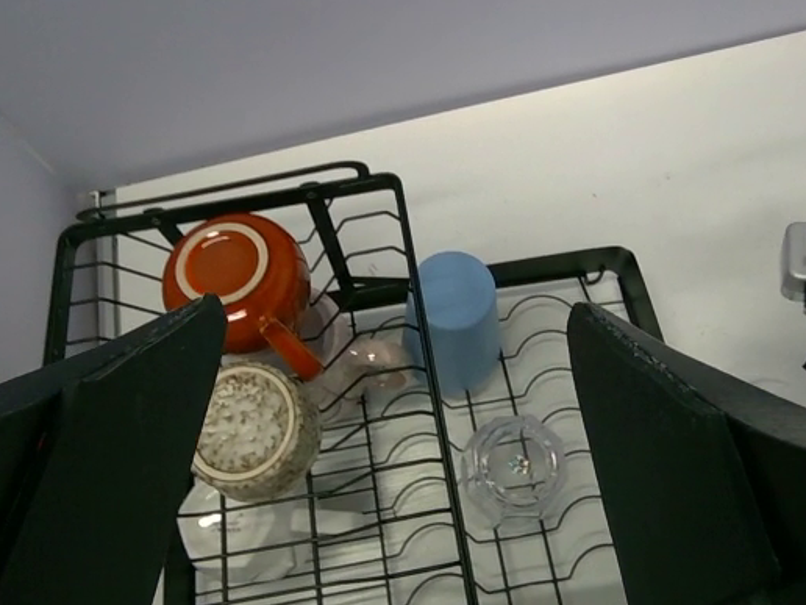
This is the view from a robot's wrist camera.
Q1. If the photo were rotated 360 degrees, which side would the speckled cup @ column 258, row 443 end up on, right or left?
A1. left

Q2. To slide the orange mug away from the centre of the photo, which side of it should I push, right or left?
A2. right

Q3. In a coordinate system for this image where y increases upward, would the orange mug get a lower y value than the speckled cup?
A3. no

